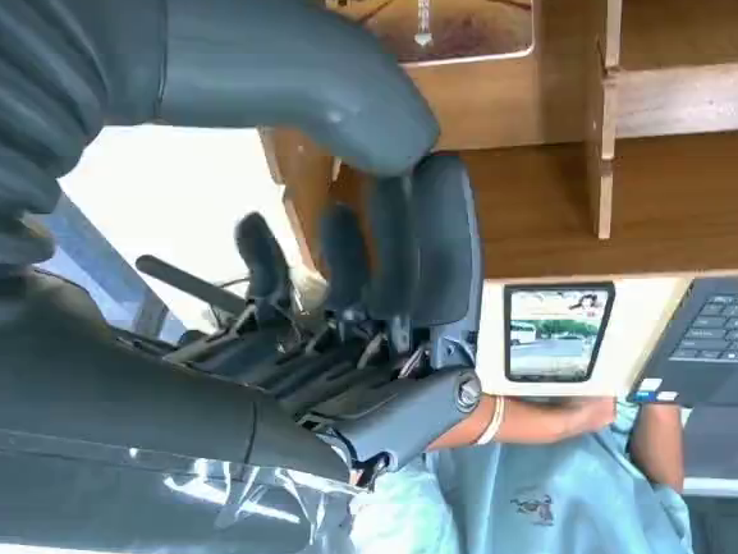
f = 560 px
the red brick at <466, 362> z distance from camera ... not in this picture
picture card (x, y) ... <431, 10>
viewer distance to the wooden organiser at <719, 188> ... 18.0cm
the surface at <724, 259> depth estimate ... 16.3cm
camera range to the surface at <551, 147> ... 21.9cm
